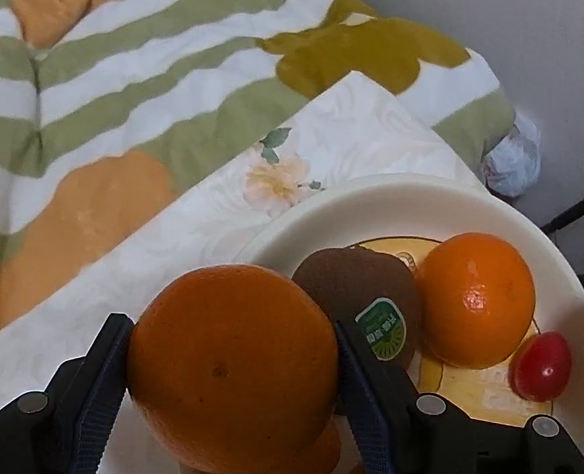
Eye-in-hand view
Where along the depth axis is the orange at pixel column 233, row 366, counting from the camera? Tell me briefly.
9.0 cm, roughly.
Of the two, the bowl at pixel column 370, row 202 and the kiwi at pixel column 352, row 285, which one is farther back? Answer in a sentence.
The bowl lies farther out.
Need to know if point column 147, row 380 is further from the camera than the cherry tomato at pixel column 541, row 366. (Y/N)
N
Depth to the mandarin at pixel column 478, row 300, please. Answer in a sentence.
It's roughly 14.5 cm from the lens.
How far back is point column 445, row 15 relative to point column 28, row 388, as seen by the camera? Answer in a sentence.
Point column 445, row 15 is farther by 48.0 cm.
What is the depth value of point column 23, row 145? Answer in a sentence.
I'd say 37.9 cm.
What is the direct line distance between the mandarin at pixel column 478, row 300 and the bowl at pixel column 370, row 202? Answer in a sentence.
They're about 6.3 cm apart.
